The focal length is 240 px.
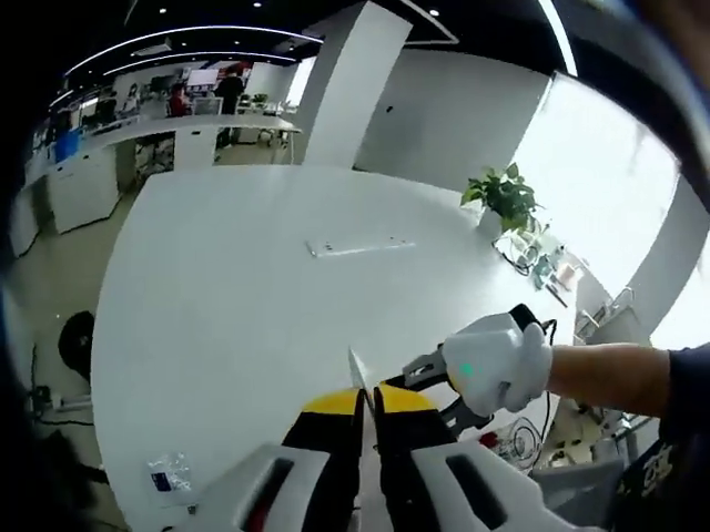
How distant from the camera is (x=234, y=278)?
1.138ft

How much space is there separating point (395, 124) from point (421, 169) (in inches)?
31.29

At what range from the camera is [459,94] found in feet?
6.295

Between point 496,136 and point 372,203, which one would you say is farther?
point 496,136

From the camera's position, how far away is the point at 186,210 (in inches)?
17.00

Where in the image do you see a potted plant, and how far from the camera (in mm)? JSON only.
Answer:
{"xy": [505, 195], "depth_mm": 840}

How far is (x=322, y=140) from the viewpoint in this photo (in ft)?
7.305

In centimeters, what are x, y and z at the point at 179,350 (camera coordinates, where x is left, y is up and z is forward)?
(24.4, -9.3, 22.4)

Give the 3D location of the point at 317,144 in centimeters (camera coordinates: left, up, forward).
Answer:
(52.8, 149.0, 224.0)

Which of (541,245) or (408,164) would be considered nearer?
(541,245)

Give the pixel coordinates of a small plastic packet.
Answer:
(169, 478)

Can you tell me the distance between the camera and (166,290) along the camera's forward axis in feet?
0.899

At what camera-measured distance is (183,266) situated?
320mm

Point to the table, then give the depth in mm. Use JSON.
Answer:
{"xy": [255, 299], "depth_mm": 333}

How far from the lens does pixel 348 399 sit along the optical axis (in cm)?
9.6

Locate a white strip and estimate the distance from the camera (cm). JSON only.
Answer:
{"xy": [359, 246], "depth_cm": 53.9}

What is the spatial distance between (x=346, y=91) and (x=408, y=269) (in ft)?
7.956

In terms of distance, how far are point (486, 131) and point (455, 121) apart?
0.408m

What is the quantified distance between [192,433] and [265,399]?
10.6 cm

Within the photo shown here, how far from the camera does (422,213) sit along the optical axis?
34.17 inches

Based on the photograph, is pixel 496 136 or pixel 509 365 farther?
pixel 496 136
